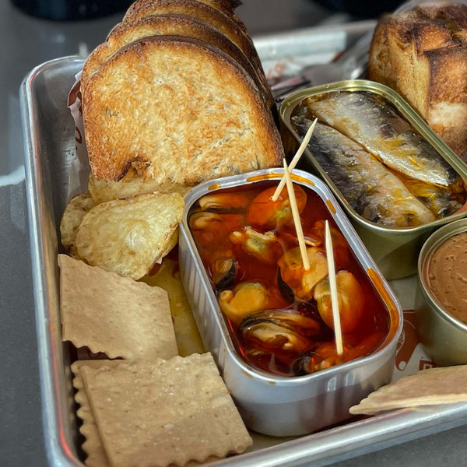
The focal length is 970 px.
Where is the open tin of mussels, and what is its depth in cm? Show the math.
Location: (261, 330)
Endpoints: (221, 178), (340, 421)
Span in pixels = √((340 - 221)² + (421 - 178)²) = 271 px
Physical span ≈ 10.8 cm
Depth = focal length · physical span / span in pixels = 970 · 10.8 / 271 = 38.7 cm
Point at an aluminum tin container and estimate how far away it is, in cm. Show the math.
Location: (268, 388)
Endpoints: (216, 180), (326, 426)
Span in pixels = √((326 - 216)² + (426 - 180)²) = 269 px
Physical span ≈ 10.5 cm
Depth = focal length · physical span / span in pixels = 970 · 10.5 / 269 = 37.9 cm
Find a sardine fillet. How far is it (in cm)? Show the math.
Location: (383, 135)
Endpoints: (308, 100), (453, 180)
Span in pixels = √((453 - 308)² + (180 - 100)²) = 166 px
Physical span ≈ 8.2 cm
Depth = focal length · physical span / span in pixels = 970 · 8.2 / 166 = 47.9 cm
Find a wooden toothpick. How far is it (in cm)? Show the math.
Location: (333, 289)
Endpoints: (327, 219), (339, 353)
Span in pixels = √((339 - 327)² + (353 - 219)²) = 135 px
Physical span ≈ 5.2 cm
Depth = focal length · physical span / span in pixels = 970 · 5.2 / 135 = 37.4 cm
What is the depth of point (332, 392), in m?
0.373
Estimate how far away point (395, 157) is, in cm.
46.6
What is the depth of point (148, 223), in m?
0.422
